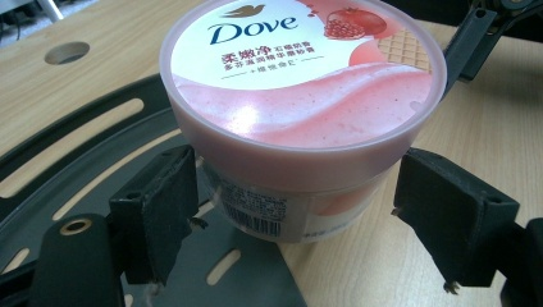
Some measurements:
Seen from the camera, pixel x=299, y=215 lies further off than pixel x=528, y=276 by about 35 millimetres.
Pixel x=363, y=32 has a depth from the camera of 92 millimetres.
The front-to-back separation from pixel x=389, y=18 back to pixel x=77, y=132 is 142 millimetres.
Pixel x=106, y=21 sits 373 millimetres from the camera.
